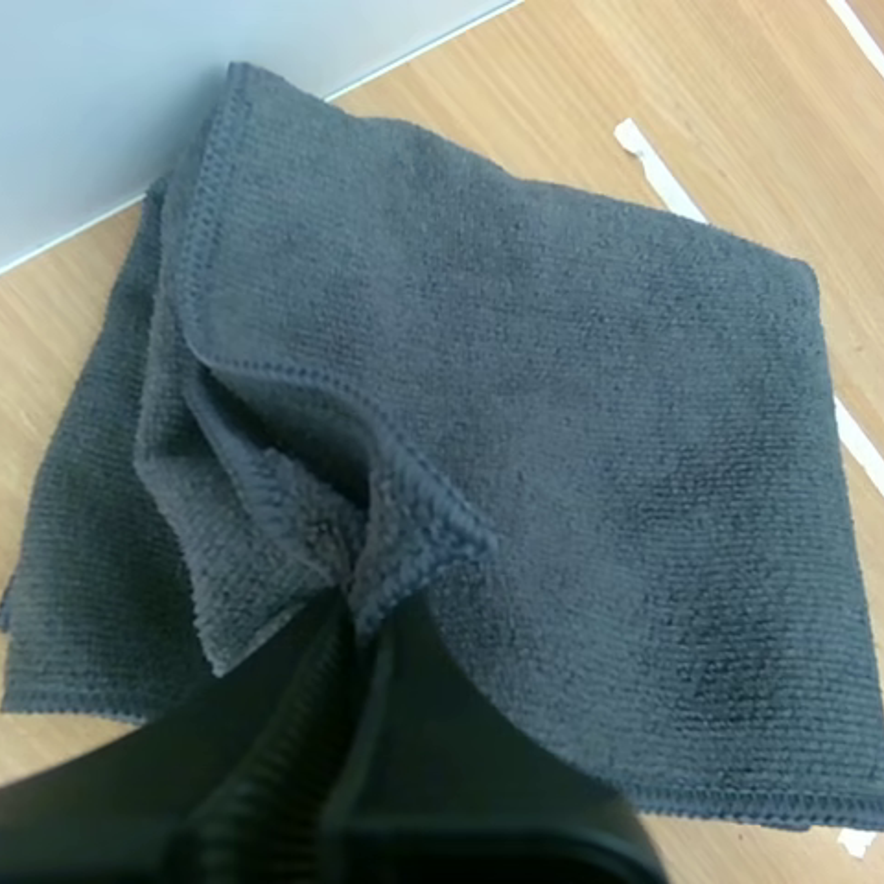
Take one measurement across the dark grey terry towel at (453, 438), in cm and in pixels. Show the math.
Actual span: about 19.7 cm
Edge pixels: (79, 380), (845, 500)
Apparent span = sqrt((845 - 79)^2 + (500 - 380)^2) = 775 px
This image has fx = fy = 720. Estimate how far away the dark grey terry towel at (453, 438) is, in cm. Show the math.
Distance = focal length * actual span / apparent span = 720 * 19.7 / 775 = 18.3 cm
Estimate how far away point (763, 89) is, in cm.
30.3
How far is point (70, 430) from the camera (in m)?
0.167
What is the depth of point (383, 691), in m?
0.081
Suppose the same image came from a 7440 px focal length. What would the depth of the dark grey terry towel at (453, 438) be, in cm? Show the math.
Distance = focal length * actual span / apparent span = 7440 * 19.7 / 775 = 189.1 cm
